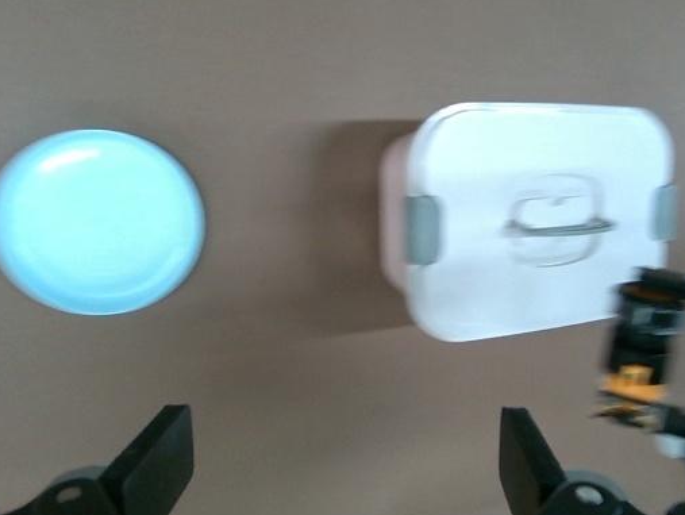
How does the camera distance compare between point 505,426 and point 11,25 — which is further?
point 11,25

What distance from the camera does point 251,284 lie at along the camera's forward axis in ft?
2.00

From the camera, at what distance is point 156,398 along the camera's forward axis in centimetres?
60.0

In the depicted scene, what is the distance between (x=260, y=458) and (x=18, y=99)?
46.8 centimetres

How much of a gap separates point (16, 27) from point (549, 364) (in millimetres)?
765

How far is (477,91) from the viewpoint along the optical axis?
2.142 feet

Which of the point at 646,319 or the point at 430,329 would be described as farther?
the point at 430,329

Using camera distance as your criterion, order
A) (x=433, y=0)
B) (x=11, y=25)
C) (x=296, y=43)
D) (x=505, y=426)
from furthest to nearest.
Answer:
(x=433, y=0), (x=296, y=43), (x=11, y=25), (x=505, y=426)

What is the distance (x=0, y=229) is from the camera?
516 mm

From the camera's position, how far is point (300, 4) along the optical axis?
0.57 m

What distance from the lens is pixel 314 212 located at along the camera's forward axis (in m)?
0.62

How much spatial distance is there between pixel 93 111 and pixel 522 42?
20.36 inches

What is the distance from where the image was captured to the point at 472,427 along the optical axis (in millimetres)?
741

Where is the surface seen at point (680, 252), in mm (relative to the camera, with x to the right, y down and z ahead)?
(551, -8, 813)

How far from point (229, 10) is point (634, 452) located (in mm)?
904

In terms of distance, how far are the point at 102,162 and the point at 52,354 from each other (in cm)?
20.5

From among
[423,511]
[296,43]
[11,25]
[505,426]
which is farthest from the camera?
[423,511]

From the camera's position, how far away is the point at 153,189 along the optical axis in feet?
1.81

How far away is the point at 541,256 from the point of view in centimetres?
54.0

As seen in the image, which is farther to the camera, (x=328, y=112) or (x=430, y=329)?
(x=328, y=112)

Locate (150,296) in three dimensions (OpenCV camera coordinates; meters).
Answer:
(-0.200, 0.041, 0.565)

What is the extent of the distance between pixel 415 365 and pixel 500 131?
1.105 feet

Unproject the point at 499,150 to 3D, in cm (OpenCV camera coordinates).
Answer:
(15.4, -10.5, 50.0)
